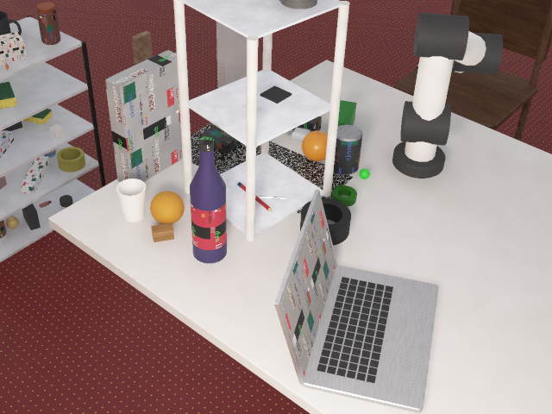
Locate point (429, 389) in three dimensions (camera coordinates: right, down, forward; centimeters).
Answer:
(28.9, 34.4, 143.0)

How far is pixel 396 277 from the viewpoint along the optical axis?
164.6 cm

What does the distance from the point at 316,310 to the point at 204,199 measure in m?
0.32

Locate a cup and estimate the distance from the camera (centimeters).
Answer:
[132, 198], 172.5 centimeters

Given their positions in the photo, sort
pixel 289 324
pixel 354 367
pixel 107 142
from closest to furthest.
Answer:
pixel 289 324 → pixel 354 367 → pixel 107 142

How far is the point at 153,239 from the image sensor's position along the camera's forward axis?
5.685 feet

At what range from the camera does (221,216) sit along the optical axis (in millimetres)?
1611

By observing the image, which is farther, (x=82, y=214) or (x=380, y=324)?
(x=82, y=214)

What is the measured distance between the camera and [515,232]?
1.79 metres

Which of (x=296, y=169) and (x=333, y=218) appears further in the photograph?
(x=296, y=169)

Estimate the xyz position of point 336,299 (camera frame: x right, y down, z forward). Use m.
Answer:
(0.127, 0.194, 1.587)

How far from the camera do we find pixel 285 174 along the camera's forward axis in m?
1.93

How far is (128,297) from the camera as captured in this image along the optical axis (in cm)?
265.5

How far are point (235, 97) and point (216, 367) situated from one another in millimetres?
1032

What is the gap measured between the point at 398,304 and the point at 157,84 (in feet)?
2.47

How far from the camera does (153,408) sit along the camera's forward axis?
90.51 inches

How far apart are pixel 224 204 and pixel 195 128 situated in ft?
6.36

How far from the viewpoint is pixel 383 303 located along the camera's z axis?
158.3 cm
